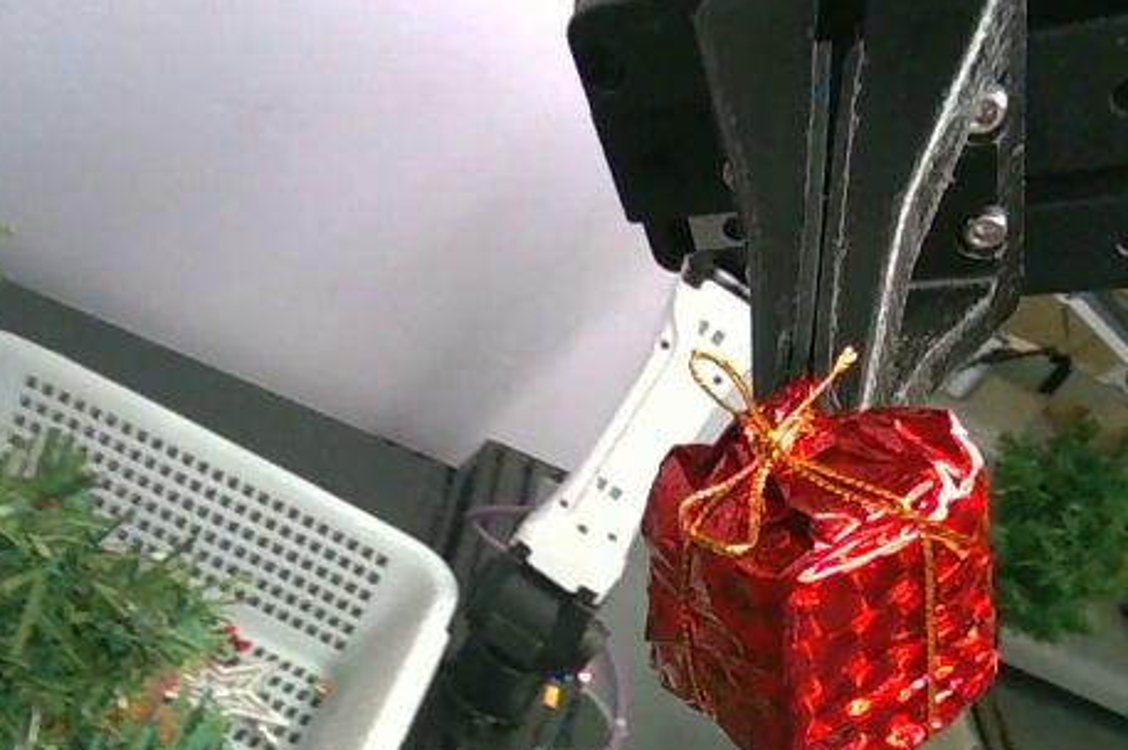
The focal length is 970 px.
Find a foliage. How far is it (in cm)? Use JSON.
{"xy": [1077, 514], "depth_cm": 80.2}
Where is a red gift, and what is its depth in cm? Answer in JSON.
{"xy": [818, 618], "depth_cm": 9.6}
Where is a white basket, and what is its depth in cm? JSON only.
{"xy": [346, 600], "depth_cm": 62.8}
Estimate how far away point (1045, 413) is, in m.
0.887
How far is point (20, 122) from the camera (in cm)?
77.7
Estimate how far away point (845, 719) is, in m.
0.105
